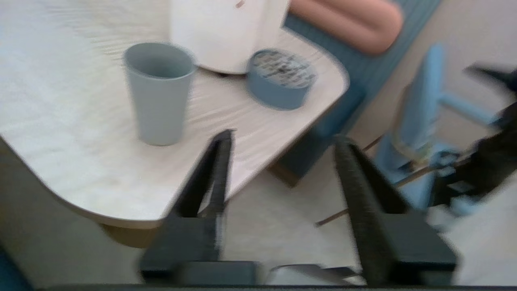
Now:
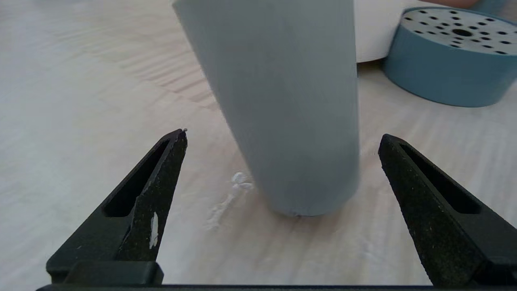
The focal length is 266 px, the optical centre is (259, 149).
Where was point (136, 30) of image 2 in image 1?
[106, 16]
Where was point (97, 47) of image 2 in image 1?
[76, 23]
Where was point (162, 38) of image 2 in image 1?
[123, 27]
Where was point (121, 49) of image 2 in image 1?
[92, 29]
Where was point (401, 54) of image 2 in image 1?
[250, 74]
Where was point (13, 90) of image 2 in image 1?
[15, 40]
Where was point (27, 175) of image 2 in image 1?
[29, 90]
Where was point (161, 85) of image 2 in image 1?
[113, 59]
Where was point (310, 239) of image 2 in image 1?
[161, 141]
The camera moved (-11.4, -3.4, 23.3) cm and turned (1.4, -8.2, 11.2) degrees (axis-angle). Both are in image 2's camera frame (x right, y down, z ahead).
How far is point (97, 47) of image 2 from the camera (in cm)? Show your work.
In image 1: (76, 23)
Lens distortion: small
Without the rotation = (76, 23) rotated by (-1.4, 8.2, -11.2) degrees = (111, 72)
Parallax in y = 72 - 47 = 25 px
Pixels from centre = 72 - 149 = -77 px
Depth = (focal length * move down - pixels from centre * move ahead) / parallax = (266 * (-3.4) - (-77) * 23.3) / 25 = (-904.4 - (-1794.1)) / 25 = 889.7 / 25 = 35.6 cm
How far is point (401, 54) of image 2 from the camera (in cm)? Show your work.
In image 1: (250, 74)
Lens distortion: small
Without the rotation = (250, 74) rotated by (-1.4, 8.2, -11.2) degrees = (274, 80)
Parallax in x = 274 - 401 = -127 px
Pixels from centre = 274 - 259 = 15 px
Depth = (focal length * move right - pixels from centre * move ahead) / parallax = (266 * (-11.4) - 15 * 23.3) / (-127) = (-3032.4 - 349.5) / (-127) = -3381.9 / (-127) = 26.6 cm
